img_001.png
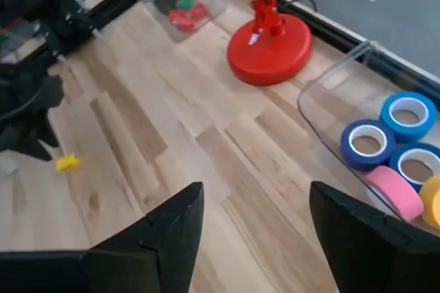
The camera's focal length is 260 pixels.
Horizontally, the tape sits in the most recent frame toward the right.
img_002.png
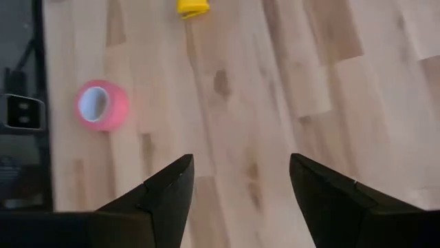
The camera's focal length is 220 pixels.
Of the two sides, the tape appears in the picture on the left.
